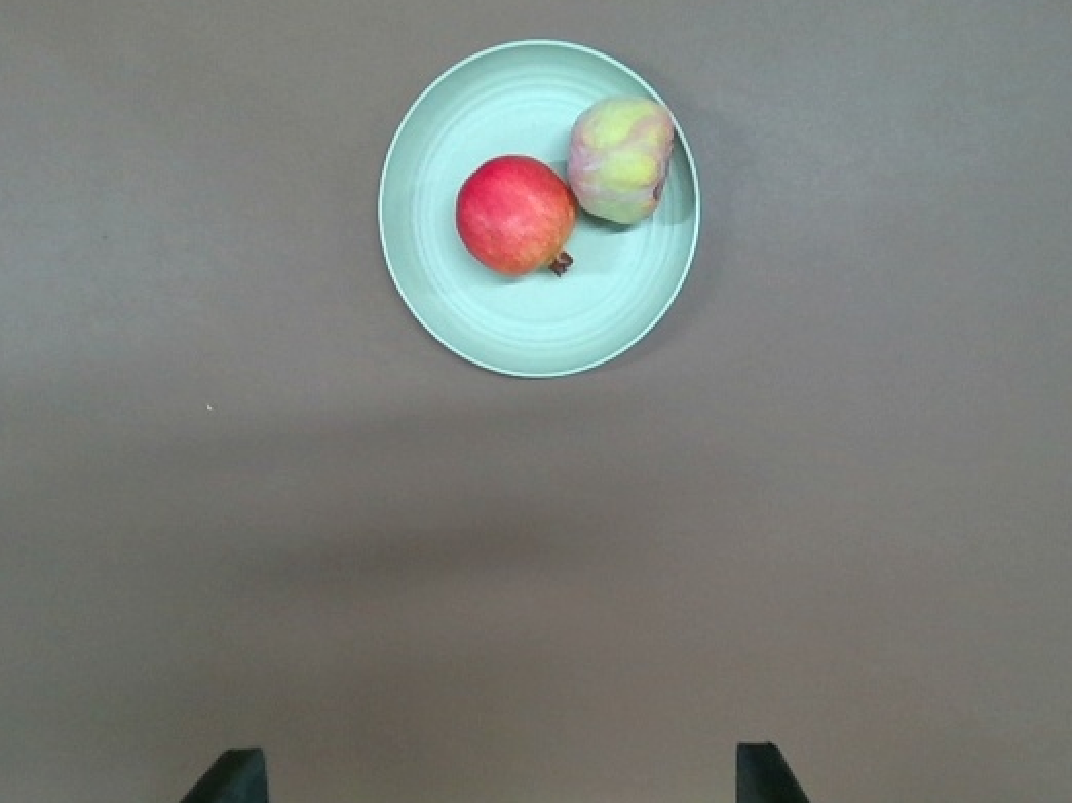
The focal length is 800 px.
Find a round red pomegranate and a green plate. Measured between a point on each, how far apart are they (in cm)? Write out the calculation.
Round red pomegranate: at (516, 210), depth ~ 50.8 cm
Green plate: at (516, 97), depth ~ 55.4 cm
Difference in the image plane ~ 9.4 cm
Depth difference = 55.4 - 50.8 = 4.6 cm
Total distance = sqrt(difference in the image plane**2 + depth difference**2) = sqrt(9.4**2 + 4.6**2) = 10.5 cm
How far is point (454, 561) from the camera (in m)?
0.651
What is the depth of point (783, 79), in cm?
54.0
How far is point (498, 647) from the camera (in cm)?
66.7
